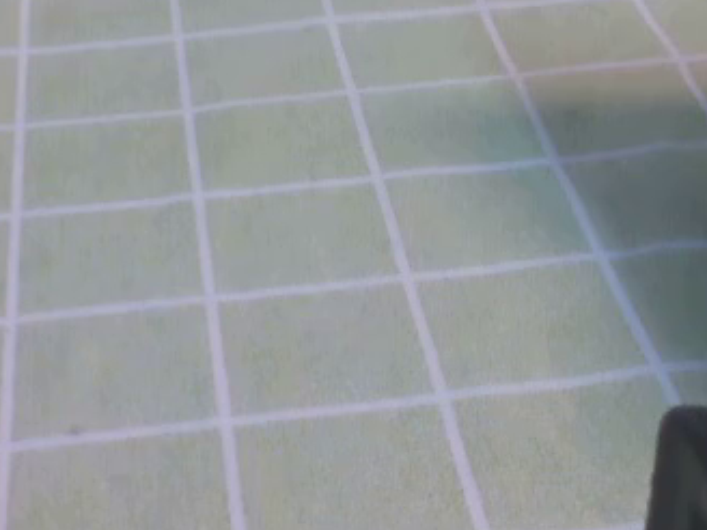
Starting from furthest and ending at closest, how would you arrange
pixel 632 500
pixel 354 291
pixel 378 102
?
1. pixel 378 102
2. pixel 354 291
3. pixel 632 500

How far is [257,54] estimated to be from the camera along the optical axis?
1.323ft

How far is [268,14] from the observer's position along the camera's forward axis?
42.2 cm

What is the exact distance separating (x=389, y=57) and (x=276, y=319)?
121 millimetres

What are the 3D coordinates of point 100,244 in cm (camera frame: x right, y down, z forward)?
(-6.6, -0.5, 33.5)

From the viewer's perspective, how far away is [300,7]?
1.392 ft

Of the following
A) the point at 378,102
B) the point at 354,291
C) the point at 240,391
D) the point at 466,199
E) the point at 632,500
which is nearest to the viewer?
the point at 632,500

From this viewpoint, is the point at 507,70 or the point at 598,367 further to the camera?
the point at 507,70

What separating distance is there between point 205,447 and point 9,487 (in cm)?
4.3

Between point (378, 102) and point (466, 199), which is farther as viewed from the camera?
point (378, 102)

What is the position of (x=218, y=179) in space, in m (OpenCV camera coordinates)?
(-0.037, -0.023, 0.355)

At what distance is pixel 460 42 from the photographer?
40.8 cm

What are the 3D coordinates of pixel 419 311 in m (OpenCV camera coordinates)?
(0.016, 0.011, 0.316)

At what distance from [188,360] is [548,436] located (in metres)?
0.084

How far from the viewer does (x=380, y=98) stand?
38.6 centimetres

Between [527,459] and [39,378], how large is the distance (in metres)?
0.112

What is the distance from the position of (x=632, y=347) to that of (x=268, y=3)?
0.605 ft

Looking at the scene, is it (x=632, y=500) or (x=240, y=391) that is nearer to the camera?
(x=632, y=500)

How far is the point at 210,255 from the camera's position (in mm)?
332

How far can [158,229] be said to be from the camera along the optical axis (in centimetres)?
34.0

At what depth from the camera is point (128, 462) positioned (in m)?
0.280

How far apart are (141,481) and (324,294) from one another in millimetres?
70

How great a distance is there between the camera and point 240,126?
375 mm
